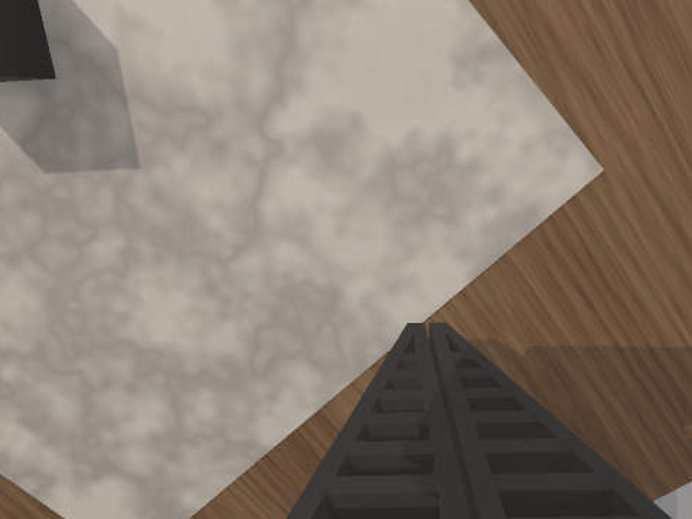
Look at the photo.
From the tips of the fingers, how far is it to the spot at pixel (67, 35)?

about 5.5 inches

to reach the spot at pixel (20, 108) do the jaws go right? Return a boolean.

false

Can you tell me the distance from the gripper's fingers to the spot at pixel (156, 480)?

about 5.6 inches

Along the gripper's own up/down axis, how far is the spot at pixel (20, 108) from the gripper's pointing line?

2.2 inches up

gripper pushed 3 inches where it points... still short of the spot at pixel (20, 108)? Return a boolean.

false

